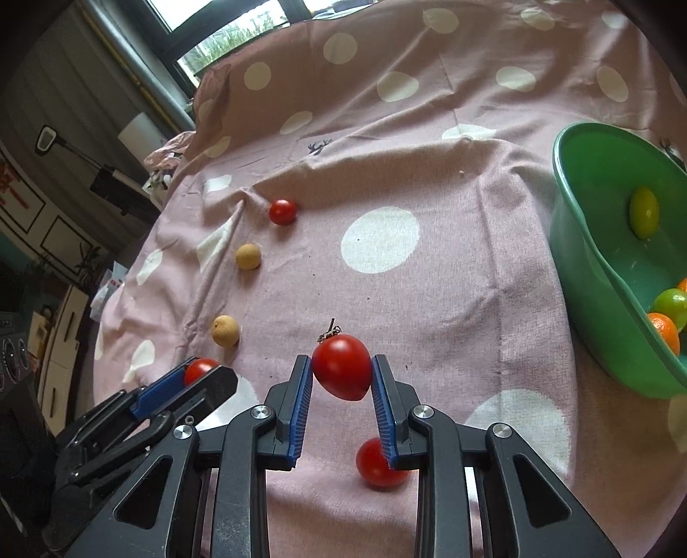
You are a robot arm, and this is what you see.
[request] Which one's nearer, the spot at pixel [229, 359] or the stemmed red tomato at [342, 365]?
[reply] stemmed red tomato at [342, 365]
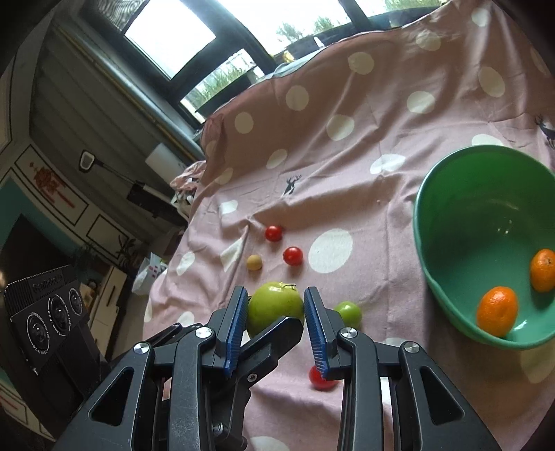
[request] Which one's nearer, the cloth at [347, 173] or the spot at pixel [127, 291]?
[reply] cloth at [347, 173]
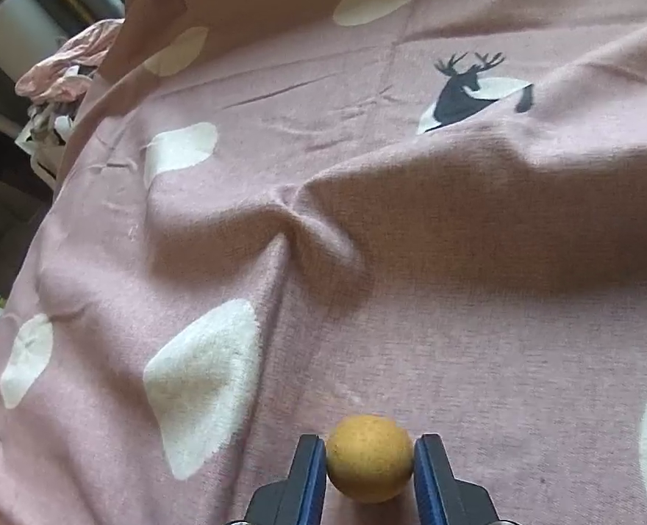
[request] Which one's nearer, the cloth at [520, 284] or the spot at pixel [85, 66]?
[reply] cloth at [520, 284]
